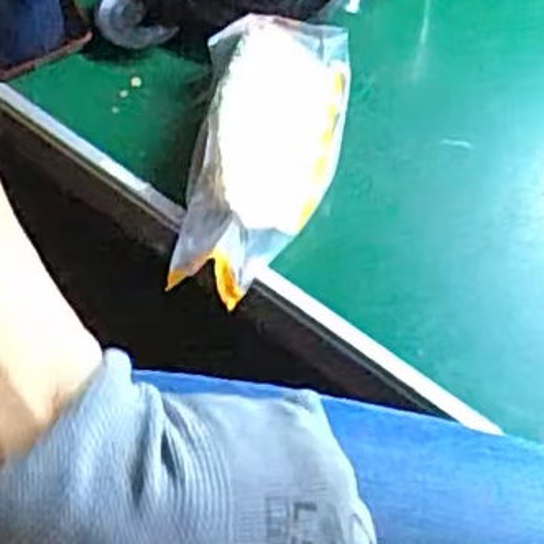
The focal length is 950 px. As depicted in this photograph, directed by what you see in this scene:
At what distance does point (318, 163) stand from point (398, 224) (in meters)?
0.077

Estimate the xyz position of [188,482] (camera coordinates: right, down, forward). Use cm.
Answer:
(-2.2, 5.3, 24.3)

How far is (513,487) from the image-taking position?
443 mm

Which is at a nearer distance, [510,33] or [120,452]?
[120,452]

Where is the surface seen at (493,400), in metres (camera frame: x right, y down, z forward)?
(0.129, 0.075, 0.568)

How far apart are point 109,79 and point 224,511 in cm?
46.5

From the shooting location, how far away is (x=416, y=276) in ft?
1.983

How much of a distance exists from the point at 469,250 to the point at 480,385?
0.089 meters

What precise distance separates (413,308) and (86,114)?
10.22 inches

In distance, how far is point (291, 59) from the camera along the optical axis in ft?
2.012

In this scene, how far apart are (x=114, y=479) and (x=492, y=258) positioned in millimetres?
415

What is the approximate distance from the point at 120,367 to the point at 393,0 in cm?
50.9

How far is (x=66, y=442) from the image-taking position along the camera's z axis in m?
0.233

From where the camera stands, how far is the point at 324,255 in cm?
62.5

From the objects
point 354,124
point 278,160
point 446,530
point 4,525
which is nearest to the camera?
point 4,525

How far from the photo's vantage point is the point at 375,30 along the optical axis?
0.689m

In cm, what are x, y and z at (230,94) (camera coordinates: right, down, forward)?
(-2.6, -11.1, 58.9)

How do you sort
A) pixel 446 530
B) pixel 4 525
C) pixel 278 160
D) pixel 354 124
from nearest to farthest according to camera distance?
pixel 4 525 → pixel 446 530 → pixel 278 160 → pixel 354 124

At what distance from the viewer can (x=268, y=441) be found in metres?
0.254

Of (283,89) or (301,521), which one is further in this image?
(283,89)

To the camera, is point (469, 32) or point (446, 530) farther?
point (469, 32)

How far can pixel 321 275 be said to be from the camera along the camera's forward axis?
618mm

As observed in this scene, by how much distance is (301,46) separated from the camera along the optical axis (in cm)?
62.5
